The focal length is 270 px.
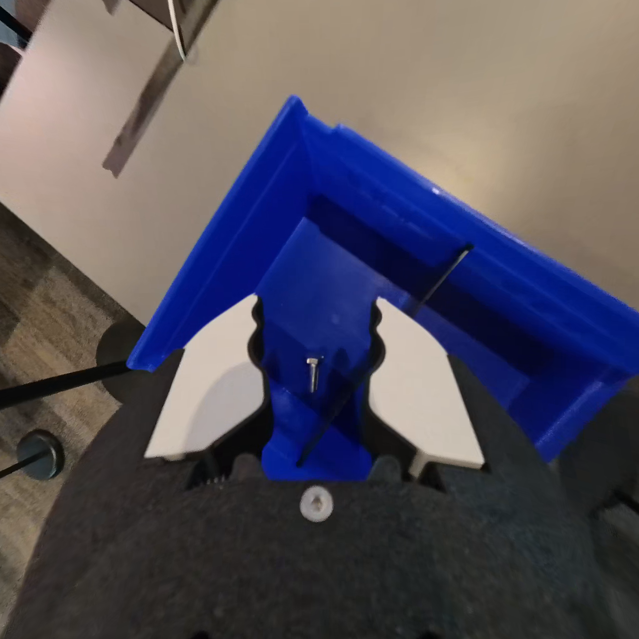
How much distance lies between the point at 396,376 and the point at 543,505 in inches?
1.60

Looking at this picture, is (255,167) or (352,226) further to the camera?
(352,226)

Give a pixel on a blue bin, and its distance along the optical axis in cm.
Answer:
[242, 242], 21.0 cm

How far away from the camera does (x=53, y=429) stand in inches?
49.81

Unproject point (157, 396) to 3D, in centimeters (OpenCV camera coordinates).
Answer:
(-4.5, 2.1, 7.4)

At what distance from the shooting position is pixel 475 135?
24.0 cm

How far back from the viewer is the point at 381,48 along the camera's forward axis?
0.815 ft

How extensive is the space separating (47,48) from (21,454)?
5.685ft

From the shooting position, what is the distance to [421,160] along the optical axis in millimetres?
249

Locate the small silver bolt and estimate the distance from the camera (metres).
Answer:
[313, 373], 0.262 metres

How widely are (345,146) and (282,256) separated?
124 millimetres

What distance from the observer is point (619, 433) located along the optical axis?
0.768 feet

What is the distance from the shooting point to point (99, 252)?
0.308m

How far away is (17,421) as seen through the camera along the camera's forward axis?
1297 millimetres

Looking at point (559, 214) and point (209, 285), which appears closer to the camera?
point (209, 285)

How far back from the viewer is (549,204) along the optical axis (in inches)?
9.21

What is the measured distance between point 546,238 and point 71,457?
1852 millimetres

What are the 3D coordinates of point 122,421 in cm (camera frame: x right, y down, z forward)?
(-4.9, 2.6, 6.7)

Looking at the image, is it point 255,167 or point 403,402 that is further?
point 255,167
